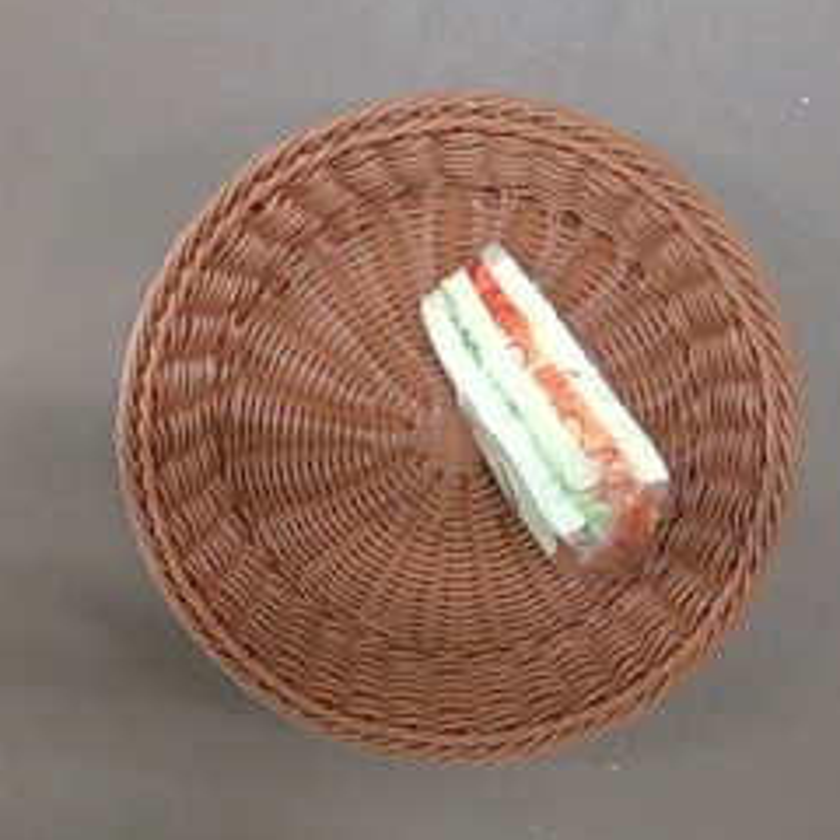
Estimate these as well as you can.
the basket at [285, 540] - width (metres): 0.29
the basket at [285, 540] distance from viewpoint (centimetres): 65
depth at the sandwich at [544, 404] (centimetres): 54
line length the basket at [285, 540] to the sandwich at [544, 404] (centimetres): 16
